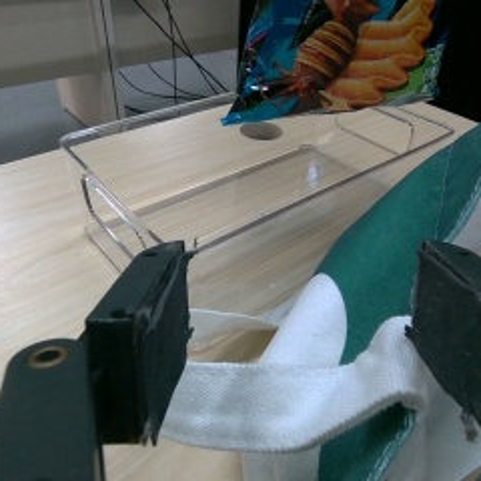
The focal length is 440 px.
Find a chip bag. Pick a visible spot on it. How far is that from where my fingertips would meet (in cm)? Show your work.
Where the fingertips would meet: pixel (305, 269), depth ≈ 11.4 cm
Chip bag: pixel (341, 55), depth ≈ 28.9 cm
Ahead = object depth - fingertip depth = 28.9 - 11.4 = 17.5 cm
Right of the fingertips ≈ 3.9 cm
Down from the fingertips ≈ -13.1 cm
Straight-line distance = sqrt(ahead^2 + right^2 + down^2) = sqrt(17.5^2 + 3.9^2 + (-13.1)^2) = 22.2 cm
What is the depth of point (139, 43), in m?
1.56
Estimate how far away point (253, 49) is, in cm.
29.6
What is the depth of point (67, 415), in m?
0.05
